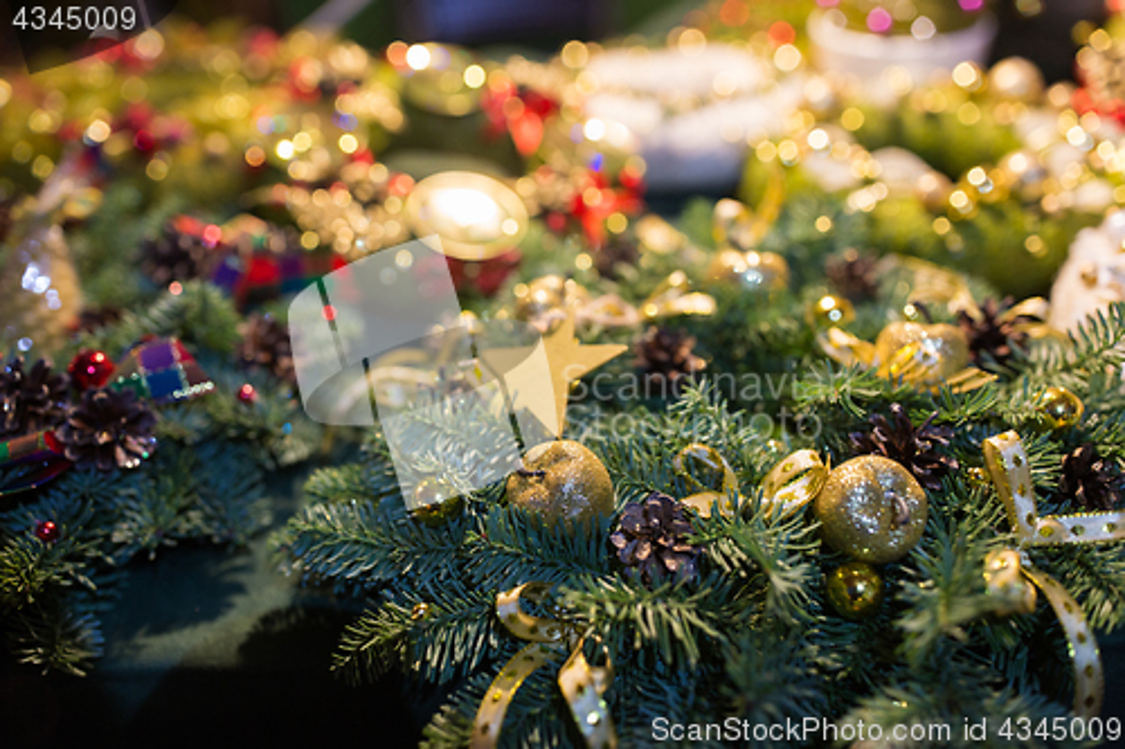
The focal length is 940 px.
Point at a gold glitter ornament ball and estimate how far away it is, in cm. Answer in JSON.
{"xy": [871, 509], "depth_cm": 37.6}
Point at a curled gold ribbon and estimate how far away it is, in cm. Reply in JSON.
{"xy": [898, 363], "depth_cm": 43.9}
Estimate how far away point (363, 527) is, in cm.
42.7
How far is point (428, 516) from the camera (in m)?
0.420
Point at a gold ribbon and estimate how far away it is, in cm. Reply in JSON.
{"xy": [628, 313], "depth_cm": 51.0}
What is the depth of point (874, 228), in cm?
64.5
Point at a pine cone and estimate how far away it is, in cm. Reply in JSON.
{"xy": [907, 446], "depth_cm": 40.3}
